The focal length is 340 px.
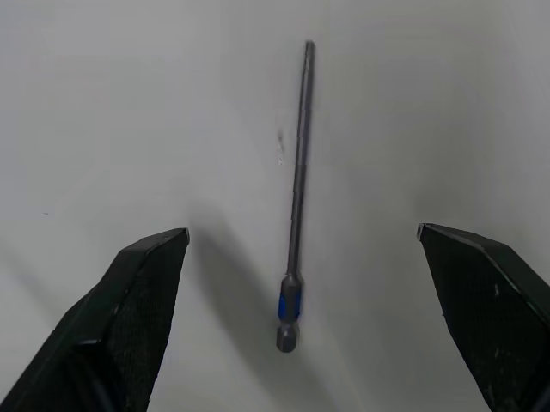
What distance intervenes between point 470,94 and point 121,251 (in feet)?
0.336

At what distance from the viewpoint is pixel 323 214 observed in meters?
0.106

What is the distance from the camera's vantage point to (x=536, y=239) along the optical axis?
0.103m

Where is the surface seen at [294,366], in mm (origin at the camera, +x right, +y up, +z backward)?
(8, -56, -117)

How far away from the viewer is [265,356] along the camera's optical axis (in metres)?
0.117

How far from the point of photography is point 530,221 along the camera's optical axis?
4.03 inches

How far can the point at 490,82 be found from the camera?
9.6cm

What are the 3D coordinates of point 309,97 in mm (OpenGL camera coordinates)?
(11, 33, -101)

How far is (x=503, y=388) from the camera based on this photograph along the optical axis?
0.214 ft

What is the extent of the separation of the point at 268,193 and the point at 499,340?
68 millimetres

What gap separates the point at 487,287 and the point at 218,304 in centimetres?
7.8

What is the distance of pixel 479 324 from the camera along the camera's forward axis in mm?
72

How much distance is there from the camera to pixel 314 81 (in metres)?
0.100

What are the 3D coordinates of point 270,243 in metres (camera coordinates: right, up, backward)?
(-0.001, -0.012, -0.109)

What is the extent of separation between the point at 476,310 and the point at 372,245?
0.121 feet

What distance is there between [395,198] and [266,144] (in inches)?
1.69

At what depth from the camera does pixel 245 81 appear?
0.335ft

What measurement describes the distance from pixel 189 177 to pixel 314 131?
0.136 ft
